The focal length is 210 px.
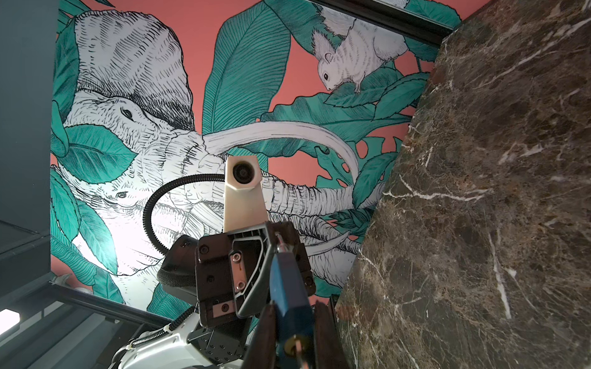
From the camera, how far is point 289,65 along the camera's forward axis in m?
0.562

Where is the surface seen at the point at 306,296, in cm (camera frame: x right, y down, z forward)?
(0.4, 4.0, 7.9)

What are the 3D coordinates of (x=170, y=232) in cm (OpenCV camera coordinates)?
(-38.8, 14.0, 64.9)

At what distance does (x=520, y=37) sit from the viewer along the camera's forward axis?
0.297m

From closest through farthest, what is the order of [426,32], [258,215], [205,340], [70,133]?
1. [258,215]
2. [205,340]
3. [426,32]
4. [70,133]

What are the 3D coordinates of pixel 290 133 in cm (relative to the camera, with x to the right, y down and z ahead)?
(-1.3, -13.1, 59.0)

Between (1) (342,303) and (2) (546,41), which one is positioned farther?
(1) (342,303)

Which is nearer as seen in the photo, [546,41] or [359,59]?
[546,41]

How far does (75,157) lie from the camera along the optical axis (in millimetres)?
610

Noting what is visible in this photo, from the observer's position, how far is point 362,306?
47.1 cm

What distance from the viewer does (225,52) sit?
1.830 feet

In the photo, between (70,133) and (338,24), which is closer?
(338,24)

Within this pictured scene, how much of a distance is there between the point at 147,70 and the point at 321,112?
1.554 feet

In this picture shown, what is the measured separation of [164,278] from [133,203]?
0.532 m

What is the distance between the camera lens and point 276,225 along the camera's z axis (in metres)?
0.133

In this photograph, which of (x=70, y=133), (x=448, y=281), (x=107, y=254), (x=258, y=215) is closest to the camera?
(x=258, y=215)

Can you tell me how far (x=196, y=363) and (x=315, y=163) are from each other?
1.550ft

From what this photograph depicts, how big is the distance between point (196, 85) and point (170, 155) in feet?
0.643

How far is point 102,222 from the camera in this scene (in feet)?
2.131

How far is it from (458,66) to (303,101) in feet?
1.077

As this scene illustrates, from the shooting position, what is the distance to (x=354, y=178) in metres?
0.611

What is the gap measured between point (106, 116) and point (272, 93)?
463 mm

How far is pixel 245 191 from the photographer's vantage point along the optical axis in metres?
0.218
